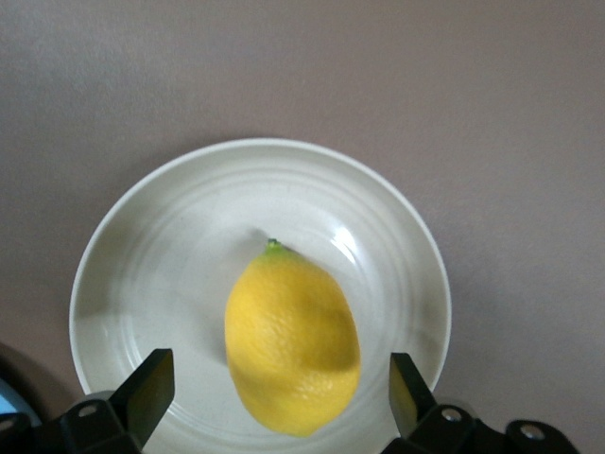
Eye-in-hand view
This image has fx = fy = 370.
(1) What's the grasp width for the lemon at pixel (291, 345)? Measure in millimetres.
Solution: 61 mm
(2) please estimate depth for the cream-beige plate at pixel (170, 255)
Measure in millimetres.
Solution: 196 mm
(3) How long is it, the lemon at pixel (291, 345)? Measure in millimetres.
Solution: 93 mm
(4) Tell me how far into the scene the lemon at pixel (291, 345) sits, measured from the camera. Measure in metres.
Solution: 0.154 m
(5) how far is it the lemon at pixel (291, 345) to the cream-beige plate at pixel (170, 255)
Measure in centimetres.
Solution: 8.6 cm
